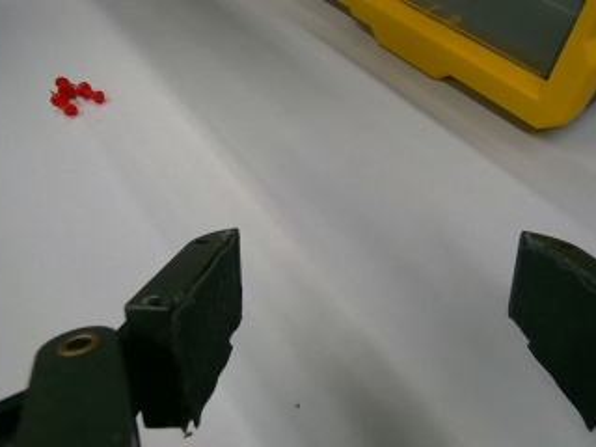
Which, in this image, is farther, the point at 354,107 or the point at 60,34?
the point at 60,34

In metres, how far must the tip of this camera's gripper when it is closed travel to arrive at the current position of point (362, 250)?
0.062

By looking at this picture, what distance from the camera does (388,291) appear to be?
0.525 ft

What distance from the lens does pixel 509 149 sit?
0.197m

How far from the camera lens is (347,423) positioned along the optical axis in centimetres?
13.5

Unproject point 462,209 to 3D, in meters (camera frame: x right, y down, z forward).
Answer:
(0.076, -0.006, 0.179)

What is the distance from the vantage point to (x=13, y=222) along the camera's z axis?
0.660ft

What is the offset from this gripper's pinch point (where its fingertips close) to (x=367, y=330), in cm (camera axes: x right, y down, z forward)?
(0.7, 3.4, 4.1)

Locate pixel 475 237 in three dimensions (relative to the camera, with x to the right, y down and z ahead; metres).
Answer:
(0.078, 0.006, 0.170)

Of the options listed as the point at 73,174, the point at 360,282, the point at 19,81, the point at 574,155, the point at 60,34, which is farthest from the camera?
the point at 60,34

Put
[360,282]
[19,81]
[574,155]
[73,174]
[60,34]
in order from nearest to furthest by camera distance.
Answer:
[360,282]
[574,155]
[73,174]
[19,81]
[60,34]

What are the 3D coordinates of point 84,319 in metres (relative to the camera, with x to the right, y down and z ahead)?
(-0.083, 0.038, 0.168)

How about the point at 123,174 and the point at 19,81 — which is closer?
the point at 123,174

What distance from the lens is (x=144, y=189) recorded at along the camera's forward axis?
205 millimetres

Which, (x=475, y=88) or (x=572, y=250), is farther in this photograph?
(x=475, y=88)

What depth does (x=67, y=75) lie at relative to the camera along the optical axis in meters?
0.268

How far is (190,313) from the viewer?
0.069 metres

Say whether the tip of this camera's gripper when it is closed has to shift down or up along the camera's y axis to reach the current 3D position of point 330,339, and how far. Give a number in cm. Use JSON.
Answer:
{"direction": "down", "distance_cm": 3.7}

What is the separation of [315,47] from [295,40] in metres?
0.017

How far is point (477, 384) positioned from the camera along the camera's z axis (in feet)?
0.446

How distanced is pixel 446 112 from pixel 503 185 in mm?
56

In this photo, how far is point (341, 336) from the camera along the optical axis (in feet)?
0.498

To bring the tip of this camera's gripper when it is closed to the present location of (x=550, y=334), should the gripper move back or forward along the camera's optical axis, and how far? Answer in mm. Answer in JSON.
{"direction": "back", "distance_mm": 32}

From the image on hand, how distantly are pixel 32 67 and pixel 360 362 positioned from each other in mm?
277

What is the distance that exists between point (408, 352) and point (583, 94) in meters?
0.140

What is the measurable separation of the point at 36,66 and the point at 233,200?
0.185m
